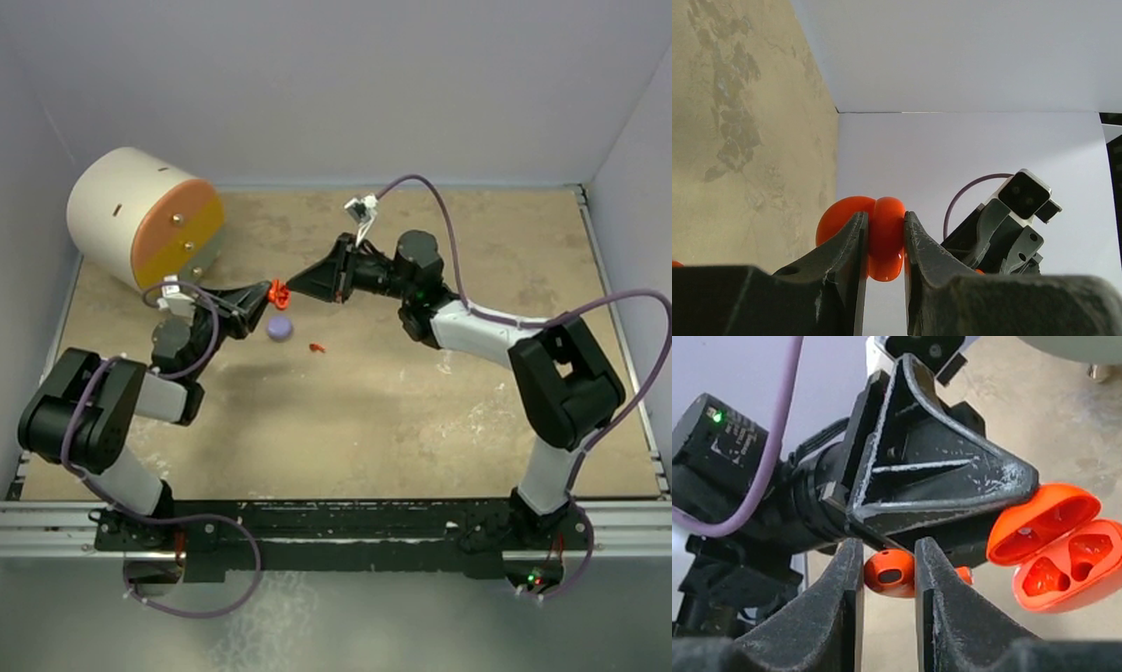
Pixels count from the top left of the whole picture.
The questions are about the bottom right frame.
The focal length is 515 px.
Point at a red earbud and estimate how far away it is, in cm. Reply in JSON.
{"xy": [893, 573], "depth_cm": 15.3}
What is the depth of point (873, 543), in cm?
24.8
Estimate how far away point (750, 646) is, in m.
0.073
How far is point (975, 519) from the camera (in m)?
0.213
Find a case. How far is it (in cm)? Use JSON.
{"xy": [1070, 555], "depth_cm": 18.8}
